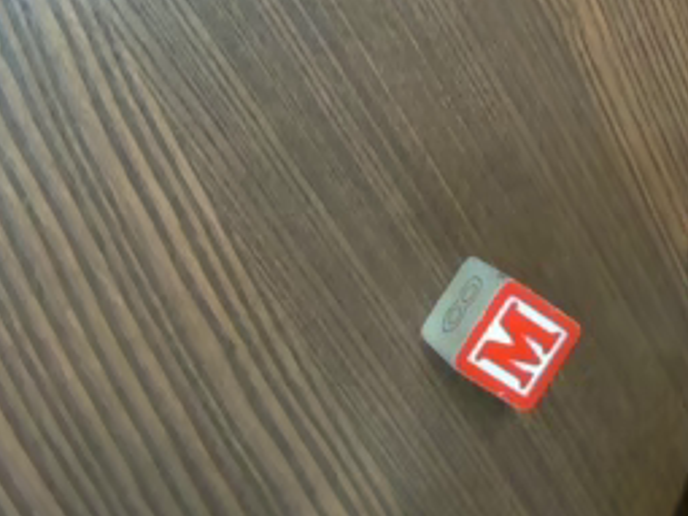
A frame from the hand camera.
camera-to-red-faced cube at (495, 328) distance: 10 inches
